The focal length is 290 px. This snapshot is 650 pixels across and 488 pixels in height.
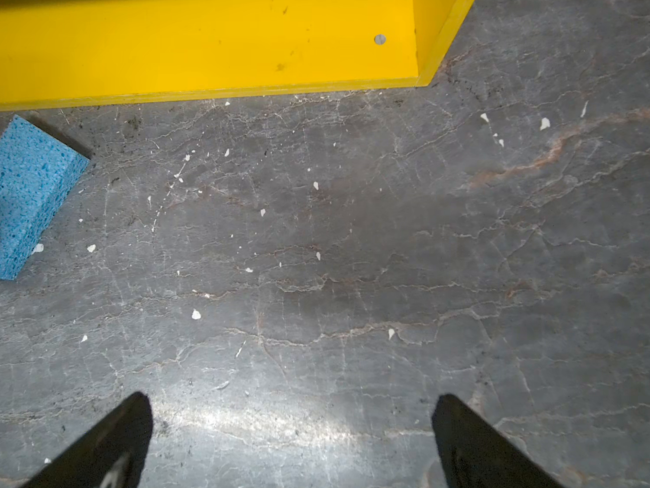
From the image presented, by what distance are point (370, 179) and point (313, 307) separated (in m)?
0.111

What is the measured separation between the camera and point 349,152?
0.835 ft

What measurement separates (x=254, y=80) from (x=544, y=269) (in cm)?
27.8

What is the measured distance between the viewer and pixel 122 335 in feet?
0.751

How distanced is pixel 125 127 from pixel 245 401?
0.252 metres

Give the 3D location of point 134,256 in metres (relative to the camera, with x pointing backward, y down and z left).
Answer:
(-0.238, 0.010, 0.166)

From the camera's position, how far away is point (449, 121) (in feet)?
0.853

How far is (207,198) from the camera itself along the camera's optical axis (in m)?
0.246

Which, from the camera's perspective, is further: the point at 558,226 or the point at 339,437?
the point at 558,226

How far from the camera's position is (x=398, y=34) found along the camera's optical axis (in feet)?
0.847

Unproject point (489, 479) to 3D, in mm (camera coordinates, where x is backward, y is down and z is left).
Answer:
(-76, 53, -39)

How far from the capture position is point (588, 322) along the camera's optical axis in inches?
9.41

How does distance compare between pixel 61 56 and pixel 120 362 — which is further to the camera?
pixel 61 56

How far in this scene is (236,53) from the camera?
0.833 ft

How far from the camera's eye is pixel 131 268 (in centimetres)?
23.7

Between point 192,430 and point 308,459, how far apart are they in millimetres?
92

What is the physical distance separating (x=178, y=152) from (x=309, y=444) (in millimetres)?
252

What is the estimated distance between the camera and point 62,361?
0.737 feet

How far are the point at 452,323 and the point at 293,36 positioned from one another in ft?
0.865

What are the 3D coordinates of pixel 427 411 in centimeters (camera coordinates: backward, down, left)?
(-22.7, 11.6, -7.5)
